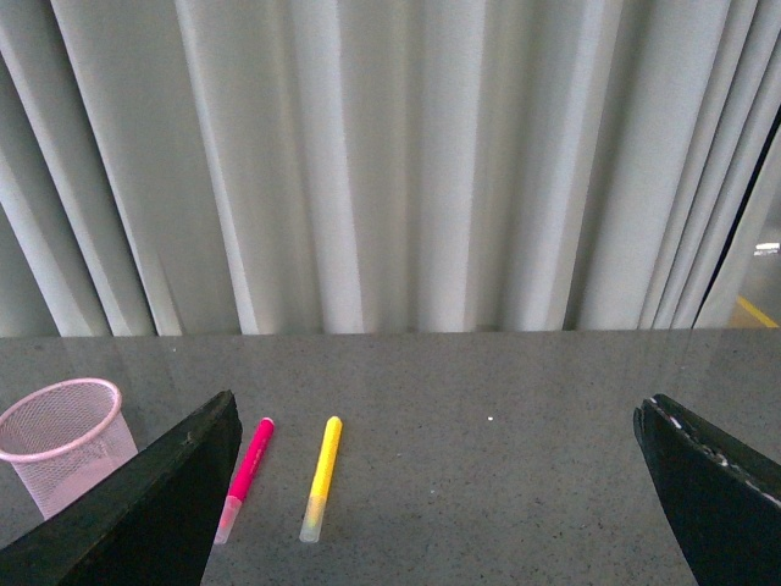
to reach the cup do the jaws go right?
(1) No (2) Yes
1
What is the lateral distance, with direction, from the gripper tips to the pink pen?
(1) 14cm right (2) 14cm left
2
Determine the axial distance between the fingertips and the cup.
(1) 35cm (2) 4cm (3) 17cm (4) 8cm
3
